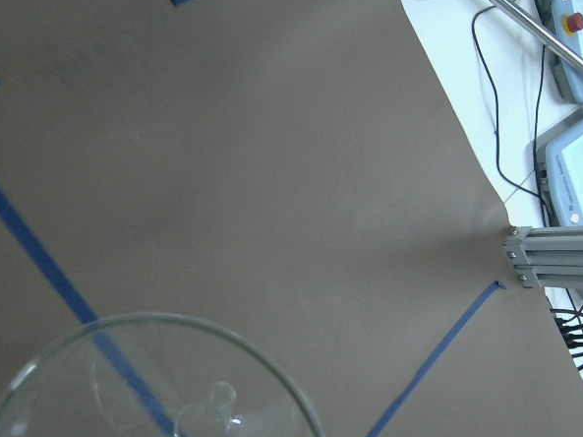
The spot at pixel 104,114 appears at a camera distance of 11 in.
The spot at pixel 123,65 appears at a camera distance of 11 in.
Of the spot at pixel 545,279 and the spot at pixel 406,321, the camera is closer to the spot at pixel 406,321.
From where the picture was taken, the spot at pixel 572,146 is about 30 in away.
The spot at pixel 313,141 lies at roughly 14 in from the camera.
